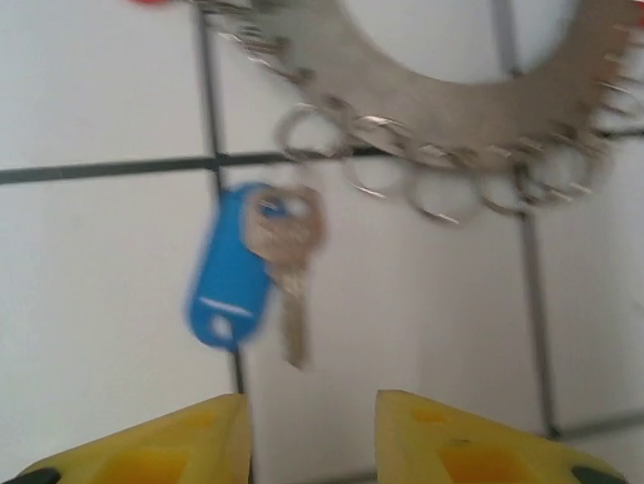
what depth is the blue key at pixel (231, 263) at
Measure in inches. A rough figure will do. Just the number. 6
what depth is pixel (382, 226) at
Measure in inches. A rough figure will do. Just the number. 6
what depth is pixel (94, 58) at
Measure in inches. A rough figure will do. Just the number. 5
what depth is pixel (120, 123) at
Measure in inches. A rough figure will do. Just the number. 5
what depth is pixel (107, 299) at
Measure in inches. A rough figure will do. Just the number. 5
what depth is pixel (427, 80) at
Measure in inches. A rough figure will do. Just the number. 6
